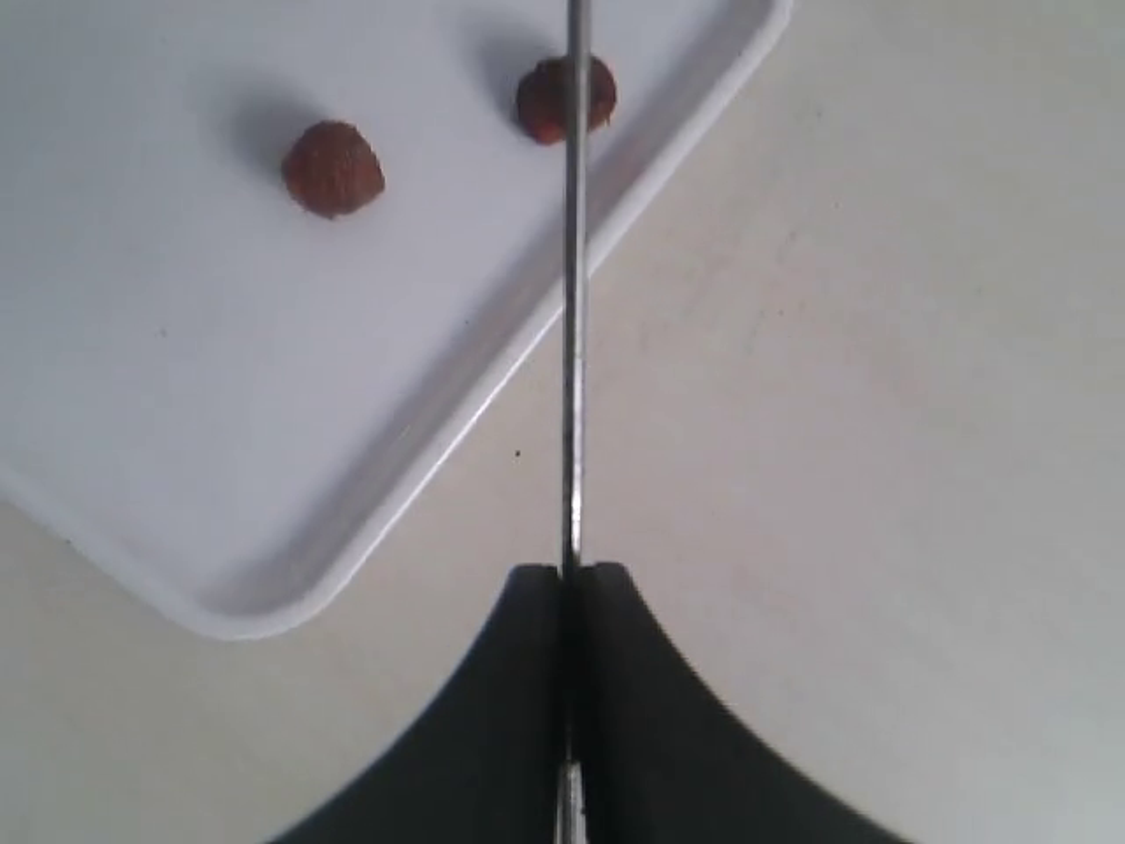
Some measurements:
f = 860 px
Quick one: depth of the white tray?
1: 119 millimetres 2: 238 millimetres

2

